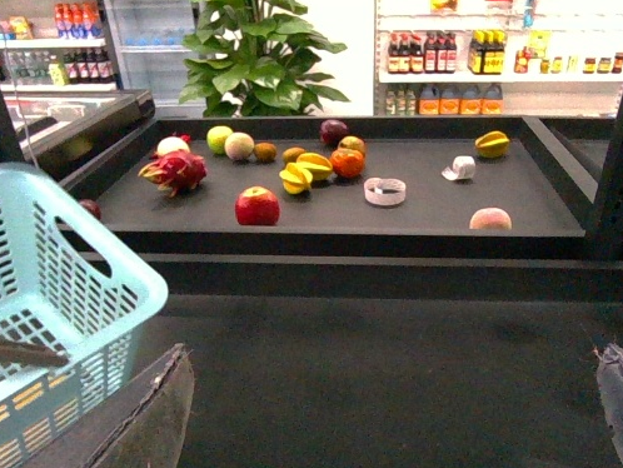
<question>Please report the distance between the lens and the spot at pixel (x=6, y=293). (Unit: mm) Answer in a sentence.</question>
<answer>The range from the camera to the spot at pixel (x=6, y=293) is 653 mm.</answer>
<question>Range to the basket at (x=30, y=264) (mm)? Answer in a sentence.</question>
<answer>In this image, the depth of the basket at (x=30, y=264) is roughly 650 mm.</answer>
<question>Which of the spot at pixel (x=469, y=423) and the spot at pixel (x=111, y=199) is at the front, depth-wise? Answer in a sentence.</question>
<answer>Of the spot at pixel (x=469, y=423) and the spot at pixel (x=111, y=199), the one in front from the camera's view is the spot at pixel (x=469, y=423).</answer>
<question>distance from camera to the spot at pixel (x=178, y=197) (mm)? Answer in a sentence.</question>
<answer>The distance between the lens and the spot at pixel (x=178, y=197) is 1225 mm.</answer>
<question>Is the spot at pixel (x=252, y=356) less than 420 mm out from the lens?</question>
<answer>No</answer>
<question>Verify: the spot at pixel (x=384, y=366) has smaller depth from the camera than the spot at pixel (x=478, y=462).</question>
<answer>No</answer>
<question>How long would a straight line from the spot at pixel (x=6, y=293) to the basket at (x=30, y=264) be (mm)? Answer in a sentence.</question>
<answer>The distance from the spot at pixel (x=6, y=293) to the basket at (x=30, y=264) is 49 mm.</answer>
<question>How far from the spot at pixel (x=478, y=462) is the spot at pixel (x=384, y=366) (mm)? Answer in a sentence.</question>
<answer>As the crow flies, the spot at pixel (x=384, y=366) to the spot at pixel (x=478, y=462) is 185 mm.</answer>
